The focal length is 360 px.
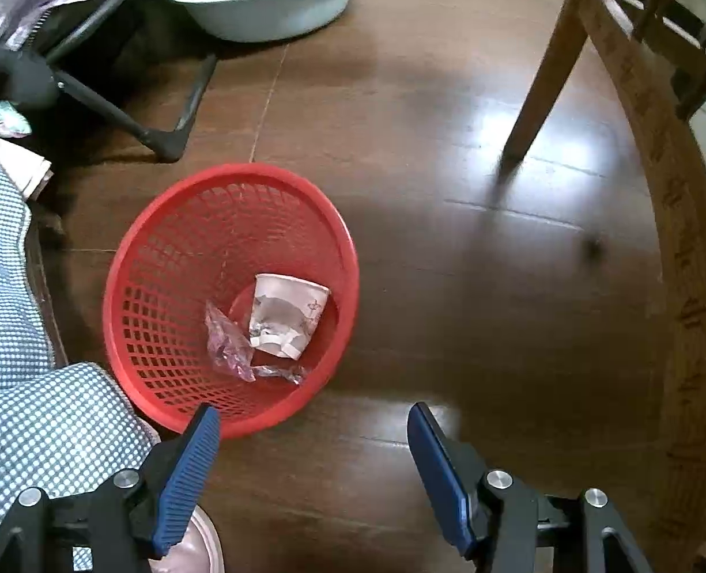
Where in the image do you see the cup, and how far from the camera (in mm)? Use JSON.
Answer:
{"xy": [288, 313], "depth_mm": 371}

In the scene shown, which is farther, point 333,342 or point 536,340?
point 536,340

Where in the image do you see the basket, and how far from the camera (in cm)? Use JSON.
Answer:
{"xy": [176, 209], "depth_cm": 27.4}

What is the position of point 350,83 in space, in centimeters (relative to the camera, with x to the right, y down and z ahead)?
(0.4, -32.9, 50.6)

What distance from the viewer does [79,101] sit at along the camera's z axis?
1.022ft

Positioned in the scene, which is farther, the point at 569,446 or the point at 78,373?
the point at 569,446

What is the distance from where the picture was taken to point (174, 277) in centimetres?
31.4

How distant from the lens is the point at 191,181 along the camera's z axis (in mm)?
261

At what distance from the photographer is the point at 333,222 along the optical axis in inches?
9.36

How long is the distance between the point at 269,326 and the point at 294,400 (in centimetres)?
17.8

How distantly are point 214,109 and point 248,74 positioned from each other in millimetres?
94

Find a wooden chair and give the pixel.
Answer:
[660, 158]

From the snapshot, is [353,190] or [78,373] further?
[353,190]

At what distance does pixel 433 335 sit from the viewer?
39.5cm

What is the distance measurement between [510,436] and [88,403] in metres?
0.43

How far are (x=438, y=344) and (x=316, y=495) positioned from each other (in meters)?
0.22

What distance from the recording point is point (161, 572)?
0.25m

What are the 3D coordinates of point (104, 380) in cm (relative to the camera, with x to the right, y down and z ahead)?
(-21.5, 7.8, 24.5)

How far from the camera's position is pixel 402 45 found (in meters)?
0.53

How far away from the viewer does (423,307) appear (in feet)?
1.33
